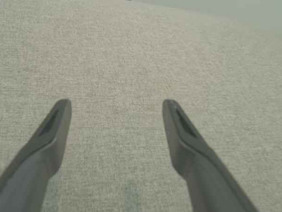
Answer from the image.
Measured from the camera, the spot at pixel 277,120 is 0.22 meters away.
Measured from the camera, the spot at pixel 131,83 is 0.19 meters away.
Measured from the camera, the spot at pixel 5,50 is 0.17 meters away.
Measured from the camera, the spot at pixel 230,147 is 0.18 meters away.
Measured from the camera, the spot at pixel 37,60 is 0.17 meters away.
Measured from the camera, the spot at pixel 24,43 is 0.18 meters away.
